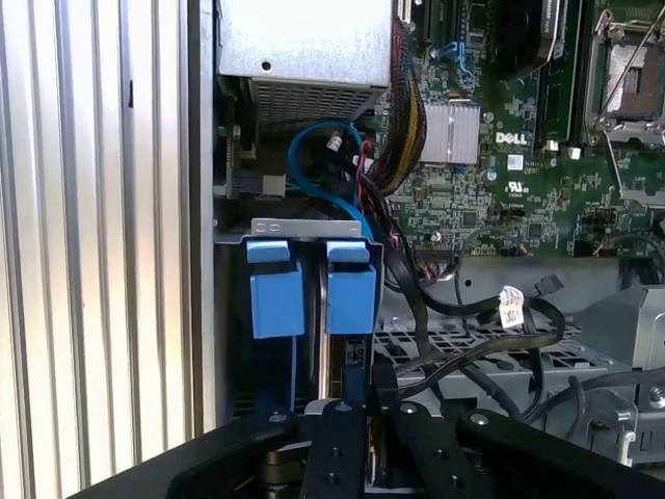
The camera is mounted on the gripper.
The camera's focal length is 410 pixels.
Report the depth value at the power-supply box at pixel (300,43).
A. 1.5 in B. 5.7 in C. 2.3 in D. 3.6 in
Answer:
B
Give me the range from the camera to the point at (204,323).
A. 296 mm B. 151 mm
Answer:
B
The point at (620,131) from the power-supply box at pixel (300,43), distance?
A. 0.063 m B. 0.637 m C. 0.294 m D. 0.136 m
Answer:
C
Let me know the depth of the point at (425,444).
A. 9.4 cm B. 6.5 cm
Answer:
A
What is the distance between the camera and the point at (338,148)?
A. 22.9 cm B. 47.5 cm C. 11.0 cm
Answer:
A
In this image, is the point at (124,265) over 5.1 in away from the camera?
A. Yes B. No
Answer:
A
